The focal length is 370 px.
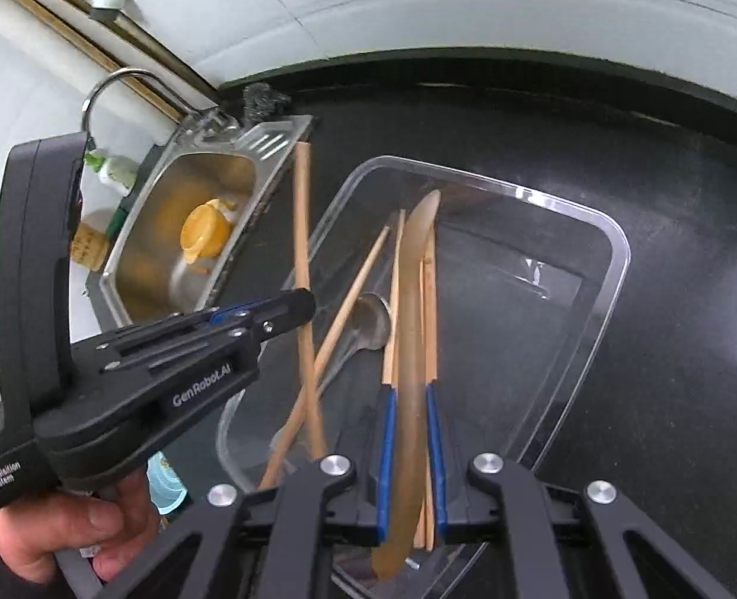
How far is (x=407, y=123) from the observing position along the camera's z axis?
0.335m

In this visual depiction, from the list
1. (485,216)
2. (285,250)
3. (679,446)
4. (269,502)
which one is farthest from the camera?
(285,250)

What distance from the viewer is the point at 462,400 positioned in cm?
22.5

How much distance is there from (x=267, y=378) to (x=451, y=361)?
149 millimetres

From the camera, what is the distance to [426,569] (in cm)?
19.3

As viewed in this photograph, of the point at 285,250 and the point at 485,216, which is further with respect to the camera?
the point at 285,250

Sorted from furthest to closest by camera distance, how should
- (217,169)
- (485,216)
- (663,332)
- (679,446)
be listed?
(217,169), (485,216), (663,332), (679,446)

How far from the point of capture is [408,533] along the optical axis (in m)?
0.120

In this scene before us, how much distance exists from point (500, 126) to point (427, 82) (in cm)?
11.4

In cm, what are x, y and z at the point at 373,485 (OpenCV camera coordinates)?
(0.0, 4.2, 7.4)

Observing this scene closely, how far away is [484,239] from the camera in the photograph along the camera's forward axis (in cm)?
25.2

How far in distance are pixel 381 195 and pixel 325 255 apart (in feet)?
0.216

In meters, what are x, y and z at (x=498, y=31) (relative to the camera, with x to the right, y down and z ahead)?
(0.107, -0.239, 0.241)

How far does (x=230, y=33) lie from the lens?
0.400 m

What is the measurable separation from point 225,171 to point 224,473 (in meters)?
0.494

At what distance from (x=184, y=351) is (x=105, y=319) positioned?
66.7 cm

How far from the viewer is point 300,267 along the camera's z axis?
195 mm

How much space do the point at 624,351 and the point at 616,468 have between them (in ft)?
0.241

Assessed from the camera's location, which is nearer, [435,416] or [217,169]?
[435,416]

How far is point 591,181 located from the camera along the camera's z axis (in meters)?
0.224

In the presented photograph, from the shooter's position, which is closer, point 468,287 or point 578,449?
point 578,449

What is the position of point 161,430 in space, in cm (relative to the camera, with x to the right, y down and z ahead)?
(-6.8, 4.1, 9.8)

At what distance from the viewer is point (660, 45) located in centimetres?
15.1
